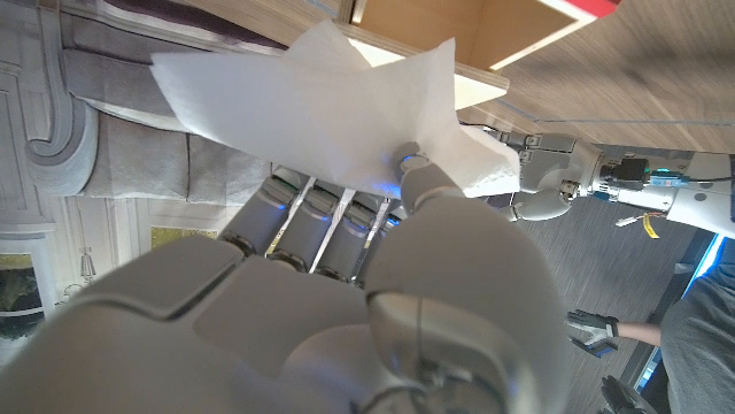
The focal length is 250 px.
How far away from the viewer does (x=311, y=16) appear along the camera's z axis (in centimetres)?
42.4

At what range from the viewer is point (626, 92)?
1.285 feet

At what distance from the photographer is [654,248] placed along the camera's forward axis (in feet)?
5.104

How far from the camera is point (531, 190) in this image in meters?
0.398

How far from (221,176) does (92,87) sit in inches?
10.00

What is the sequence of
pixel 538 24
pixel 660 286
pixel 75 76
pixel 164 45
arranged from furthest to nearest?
pixel 660 286 → pixel 164 45 → pixel 75 76 → pixel 538 24

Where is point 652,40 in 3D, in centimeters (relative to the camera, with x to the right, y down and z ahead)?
(30.7, -16.8, 26.9)

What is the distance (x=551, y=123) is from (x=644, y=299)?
5.836ft

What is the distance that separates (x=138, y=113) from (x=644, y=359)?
2657 millimetres

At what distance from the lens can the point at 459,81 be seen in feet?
0.669

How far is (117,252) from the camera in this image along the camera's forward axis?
0.583 meters

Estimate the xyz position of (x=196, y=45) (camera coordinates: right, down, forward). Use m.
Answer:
(-0.355, -0.332, 0.546)

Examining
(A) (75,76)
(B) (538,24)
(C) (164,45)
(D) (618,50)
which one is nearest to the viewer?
(B) (538,24)

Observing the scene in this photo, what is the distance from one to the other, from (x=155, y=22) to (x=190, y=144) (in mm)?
220

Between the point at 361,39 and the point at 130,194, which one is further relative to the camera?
the point at 130,194

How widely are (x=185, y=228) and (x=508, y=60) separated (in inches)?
27.06

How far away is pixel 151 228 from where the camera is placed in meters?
0.599

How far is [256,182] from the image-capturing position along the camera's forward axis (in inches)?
24.64

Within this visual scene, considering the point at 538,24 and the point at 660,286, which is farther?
the point at 660,286

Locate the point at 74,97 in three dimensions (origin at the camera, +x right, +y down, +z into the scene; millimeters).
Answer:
(-535, -199, 473)

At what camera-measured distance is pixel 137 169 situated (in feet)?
1.832

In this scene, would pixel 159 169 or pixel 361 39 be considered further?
pixel 159 169

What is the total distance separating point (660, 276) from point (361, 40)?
2345 millimetres
